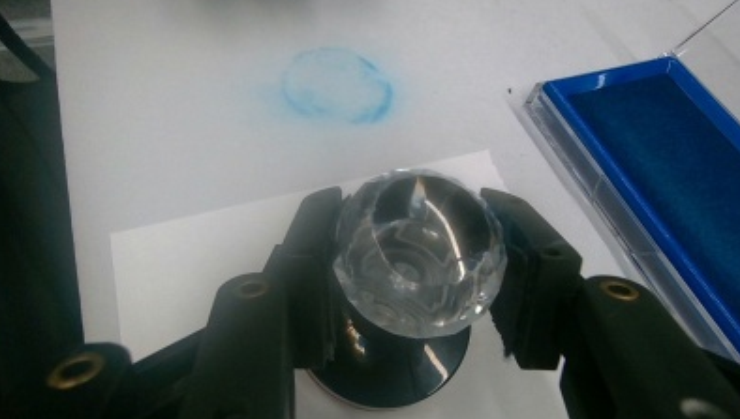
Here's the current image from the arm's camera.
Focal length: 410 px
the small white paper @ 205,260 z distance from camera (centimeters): 13.5
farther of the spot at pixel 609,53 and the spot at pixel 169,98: spot at pixel 609,53
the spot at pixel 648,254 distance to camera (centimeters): 15.3
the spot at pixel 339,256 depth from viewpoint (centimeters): 8.8
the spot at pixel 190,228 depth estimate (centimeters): 13.9
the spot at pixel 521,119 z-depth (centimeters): 18.8
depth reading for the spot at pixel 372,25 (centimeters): 20.4
